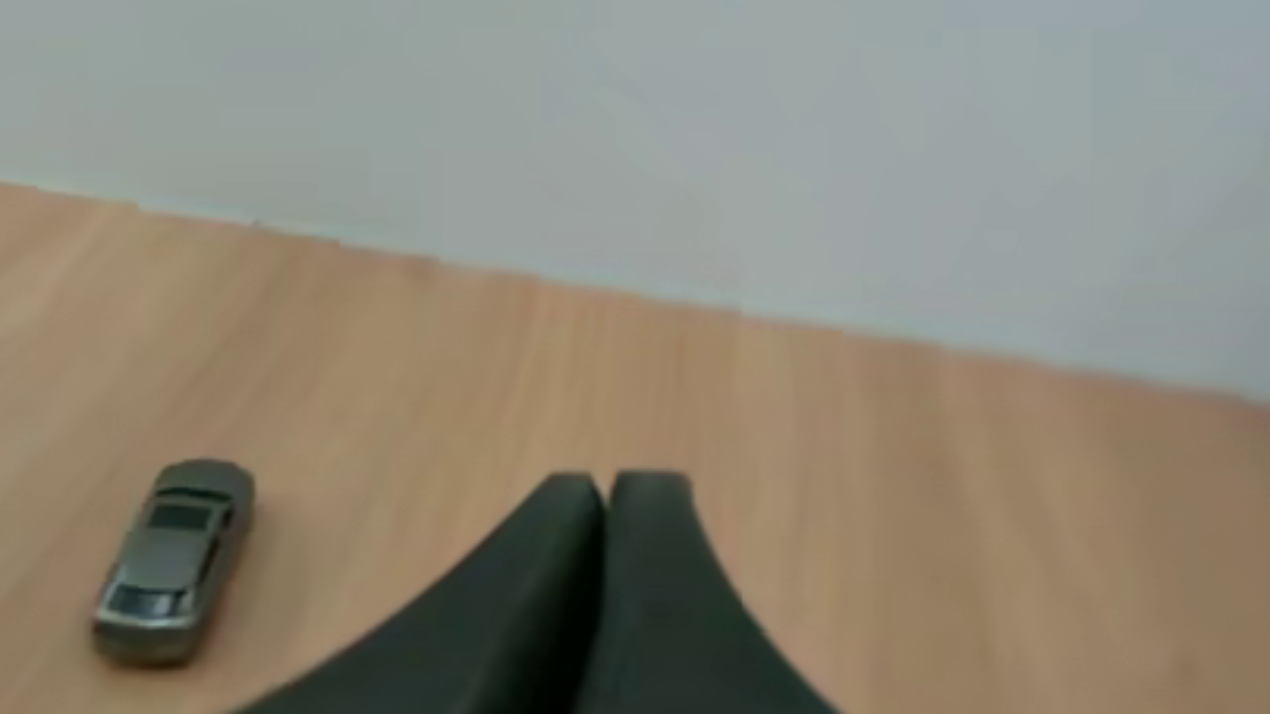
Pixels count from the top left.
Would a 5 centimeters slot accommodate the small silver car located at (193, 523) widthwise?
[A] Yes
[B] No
A
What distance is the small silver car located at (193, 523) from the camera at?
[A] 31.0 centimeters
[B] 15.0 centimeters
A
